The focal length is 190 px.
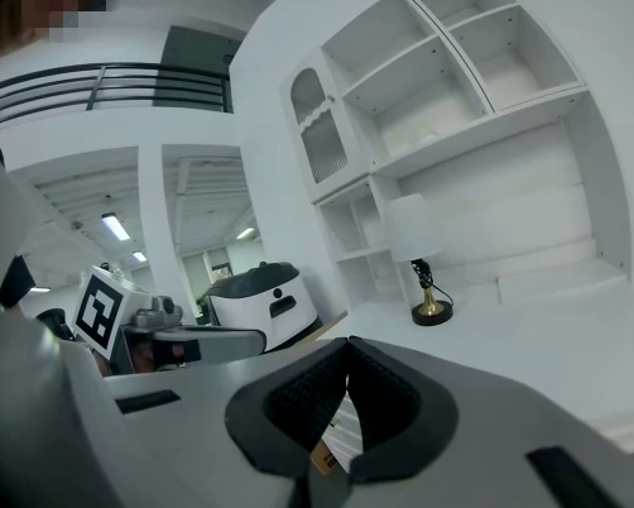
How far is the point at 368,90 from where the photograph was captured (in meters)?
0.537

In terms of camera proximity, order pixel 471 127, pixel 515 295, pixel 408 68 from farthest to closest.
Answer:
pixel 408 68 → pixel 515 295 → pixel 471 127

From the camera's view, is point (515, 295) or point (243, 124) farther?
point (243, 124)

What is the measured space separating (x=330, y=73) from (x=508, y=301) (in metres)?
0.999

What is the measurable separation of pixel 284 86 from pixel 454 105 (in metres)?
0.773

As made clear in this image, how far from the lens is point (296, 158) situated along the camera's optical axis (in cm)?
119.3

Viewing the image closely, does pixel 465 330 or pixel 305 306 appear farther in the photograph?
pixel 305 306

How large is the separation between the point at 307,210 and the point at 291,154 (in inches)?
16.34

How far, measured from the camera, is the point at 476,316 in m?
0.417

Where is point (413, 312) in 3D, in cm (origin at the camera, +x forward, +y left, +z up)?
(55.6, -30.7, -19.6)

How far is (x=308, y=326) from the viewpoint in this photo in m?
1.127

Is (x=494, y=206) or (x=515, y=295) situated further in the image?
(x=494, y=206)

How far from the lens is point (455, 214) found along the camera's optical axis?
608 millimetres

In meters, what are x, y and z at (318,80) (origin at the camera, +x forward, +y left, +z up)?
(0.600, 0.018, 0.697)

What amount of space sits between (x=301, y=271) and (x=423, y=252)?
3.513 feet

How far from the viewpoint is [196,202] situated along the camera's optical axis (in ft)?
9.792

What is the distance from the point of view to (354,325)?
0.697 m

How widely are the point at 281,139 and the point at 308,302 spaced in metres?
1.157

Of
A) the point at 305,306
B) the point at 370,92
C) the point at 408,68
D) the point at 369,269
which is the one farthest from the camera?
the point at 305,306

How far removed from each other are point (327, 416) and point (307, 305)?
1.078 m

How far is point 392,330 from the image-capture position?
0.560 m

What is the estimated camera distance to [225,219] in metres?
4.257

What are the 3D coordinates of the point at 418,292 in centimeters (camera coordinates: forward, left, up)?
(65.4, -38.1, -15.3)
